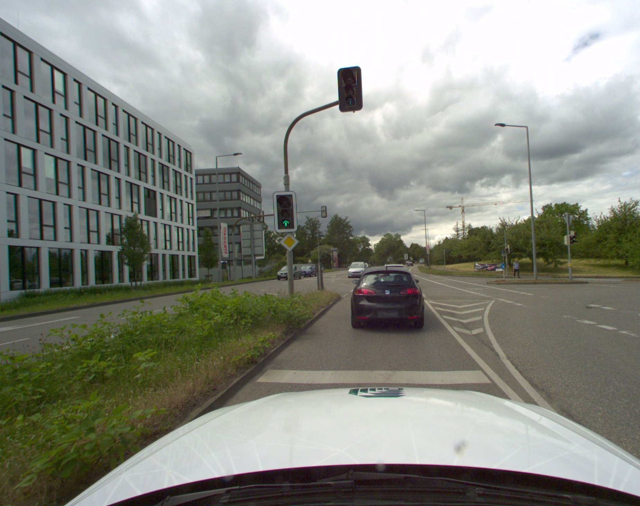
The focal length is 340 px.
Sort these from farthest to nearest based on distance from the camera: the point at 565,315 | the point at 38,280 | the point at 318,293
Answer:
the point at 38,280, the point at 318,293, the point at 565,315

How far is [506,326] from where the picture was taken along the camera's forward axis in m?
7.25

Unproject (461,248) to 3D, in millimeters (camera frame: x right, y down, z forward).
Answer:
(29243, -888, 64965)

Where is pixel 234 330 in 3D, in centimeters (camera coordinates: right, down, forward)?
(-141, 133, 607)

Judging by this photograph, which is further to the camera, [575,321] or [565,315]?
[565,315]

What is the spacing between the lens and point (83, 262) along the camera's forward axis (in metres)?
31.7

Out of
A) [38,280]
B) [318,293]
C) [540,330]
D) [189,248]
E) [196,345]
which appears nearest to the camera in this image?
[196,345]

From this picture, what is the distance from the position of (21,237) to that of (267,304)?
89.7 feet

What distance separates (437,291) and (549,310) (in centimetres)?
765

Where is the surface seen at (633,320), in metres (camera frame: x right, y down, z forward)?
(7.69, 1.62, 7.08)

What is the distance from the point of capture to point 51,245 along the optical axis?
2864 cm

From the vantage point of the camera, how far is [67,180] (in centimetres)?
3052

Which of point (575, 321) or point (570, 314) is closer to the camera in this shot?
point (575, 321)

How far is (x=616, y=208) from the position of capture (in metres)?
34.7

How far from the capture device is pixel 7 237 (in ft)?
84.2

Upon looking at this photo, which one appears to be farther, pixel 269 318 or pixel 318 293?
pixel 318 293

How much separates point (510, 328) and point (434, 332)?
69.1 inches

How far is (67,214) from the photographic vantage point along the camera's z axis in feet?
100

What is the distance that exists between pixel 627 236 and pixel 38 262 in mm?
54497

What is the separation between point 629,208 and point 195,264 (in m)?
54.3

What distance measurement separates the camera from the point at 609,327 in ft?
21.5

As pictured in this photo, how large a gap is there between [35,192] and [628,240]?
50908mm

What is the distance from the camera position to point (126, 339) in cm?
500
